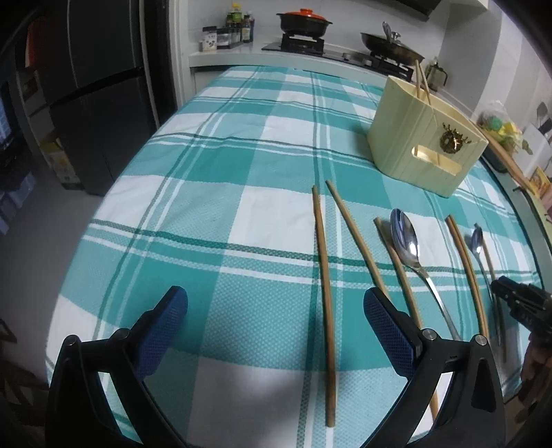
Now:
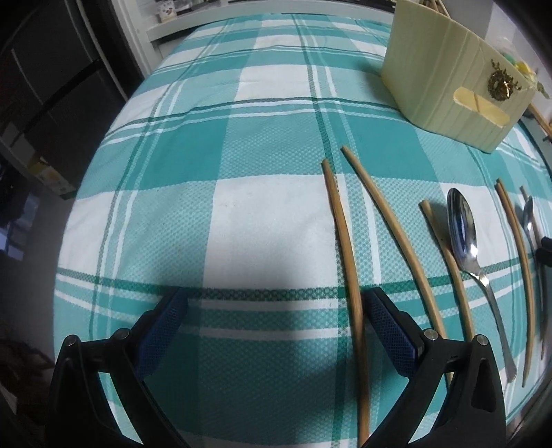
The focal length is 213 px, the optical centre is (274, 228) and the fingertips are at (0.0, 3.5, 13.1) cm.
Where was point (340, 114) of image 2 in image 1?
[330, 160]
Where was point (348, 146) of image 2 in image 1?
[331, 180]
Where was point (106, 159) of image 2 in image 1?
[155, 154]
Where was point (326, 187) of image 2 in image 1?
[312, 200]
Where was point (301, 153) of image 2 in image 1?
[299, 180]
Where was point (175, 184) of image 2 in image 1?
[215, 182]
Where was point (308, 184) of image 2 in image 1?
[302, 197]
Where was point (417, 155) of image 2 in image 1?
[379, 192]
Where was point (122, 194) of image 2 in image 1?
[171, 180]
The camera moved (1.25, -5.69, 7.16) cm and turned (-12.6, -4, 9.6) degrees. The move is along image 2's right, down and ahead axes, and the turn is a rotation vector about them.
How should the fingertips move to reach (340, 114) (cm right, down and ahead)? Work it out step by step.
Same point in image 1: (330, 160)
Lens distortion: too large to triangulate
Estimated depth ≈ 16.5 cm
Right of the camera ≈ 6.0 cm
Down from the camera ≈ -10.2 cm
Offset = (right, down, depth) - fingertips = (6.0, -10.2, 16.5) - (0.0, 3.5, 13.1) = (6.0, -13.7, 3.4) cm
Between the fingers? no
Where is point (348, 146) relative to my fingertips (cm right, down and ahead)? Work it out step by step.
Same point in image 1: (331, 180)
Lens distortion: too large to triangulate
Estimated depth ≈ 14.9 cm
Right of the camera ≈ 5.8 cm
Down from the camera ≈ -6.3 cm
Offset = (right, down, depth) - fingertips = (5.8, -6.3, 14.9) - (0.0, 3.5, 13.1) = (5.8, -9.8, 1.8) cm
Between the fingers? no
